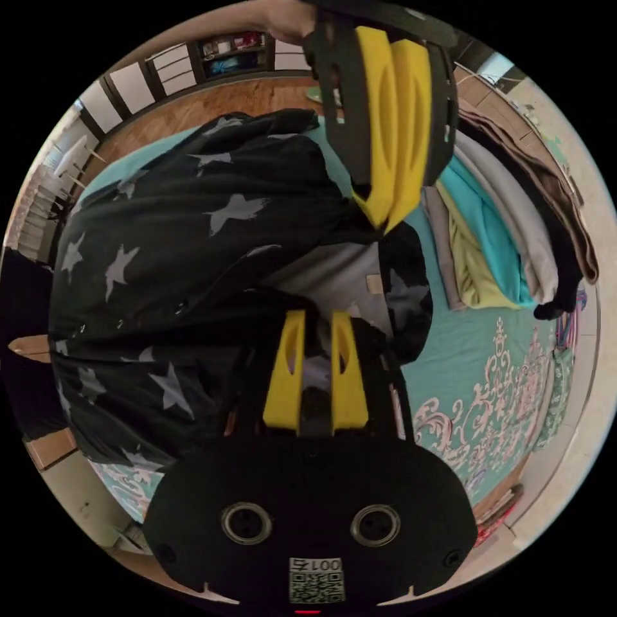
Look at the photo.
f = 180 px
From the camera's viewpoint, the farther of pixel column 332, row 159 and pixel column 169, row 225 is pixel column 332, row 159.
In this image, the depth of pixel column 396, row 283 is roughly twenty-three centimetres.
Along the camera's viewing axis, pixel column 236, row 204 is twenty centimetres out.
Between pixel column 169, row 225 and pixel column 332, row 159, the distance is twenty-seven centimetres.
